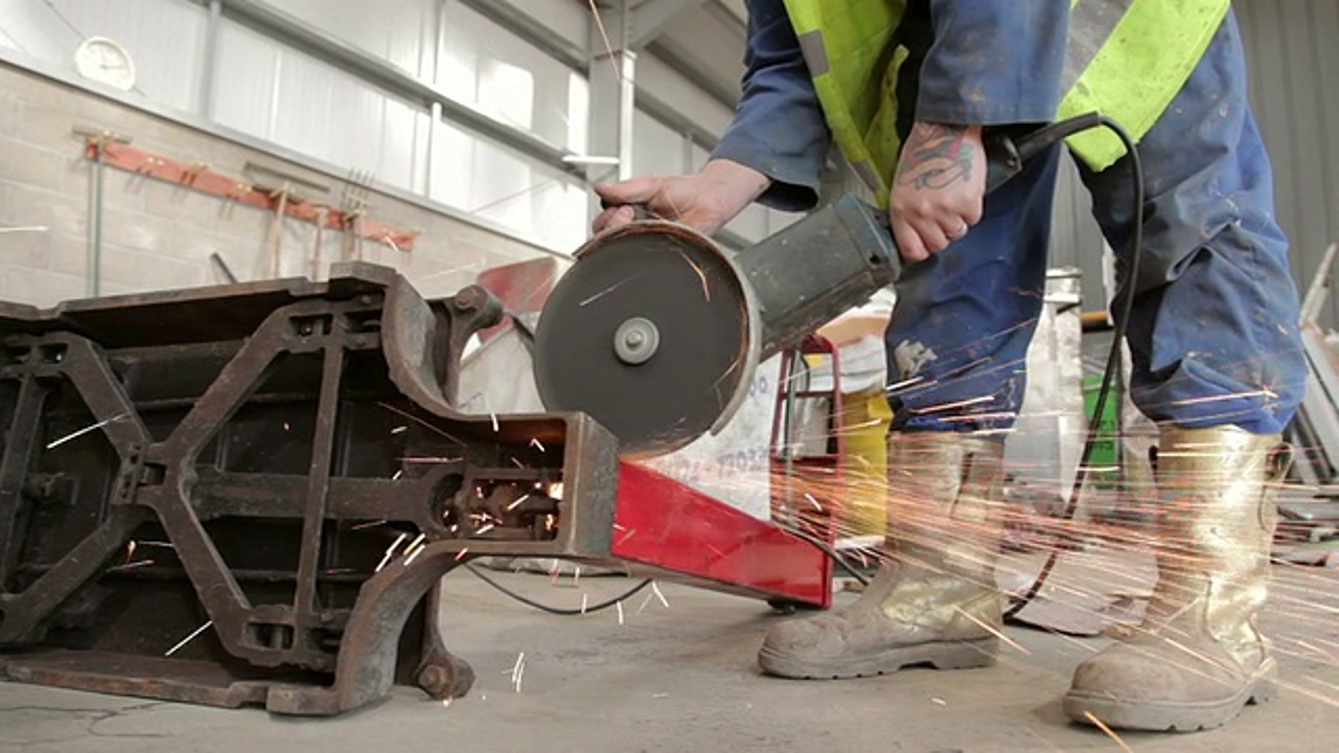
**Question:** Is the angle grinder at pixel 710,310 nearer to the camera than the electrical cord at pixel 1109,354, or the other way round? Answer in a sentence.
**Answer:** The angle grinder is nearer the lens.

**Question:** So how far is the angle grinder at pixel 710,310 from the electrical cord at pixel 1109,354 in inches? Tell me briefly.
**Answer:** Looks like 22.7 inches.

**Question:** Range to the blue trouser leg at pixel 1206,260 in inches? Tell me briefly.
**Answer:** 49.7 inches.

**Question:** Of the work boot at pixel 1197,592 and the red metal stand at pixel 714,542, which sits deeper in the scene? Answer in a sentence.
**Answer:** The red metal stand lies farther out.

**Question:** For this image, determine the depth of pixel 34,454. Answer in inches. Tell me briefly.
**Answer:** 49.8 inches.

